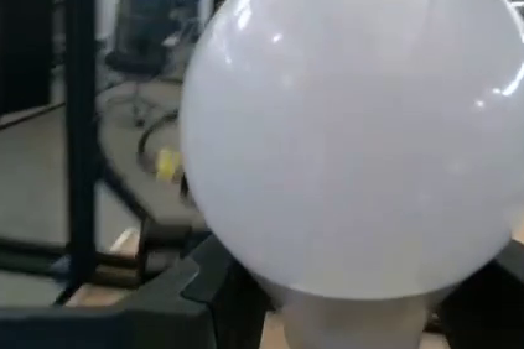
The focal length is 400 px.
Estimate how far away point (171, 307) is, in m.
0.057
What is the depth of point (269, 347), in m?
0.609
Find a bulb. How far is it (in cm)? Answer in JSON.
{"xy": [366, 120], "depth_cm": 5.2}
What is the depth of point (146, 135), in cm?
339.8
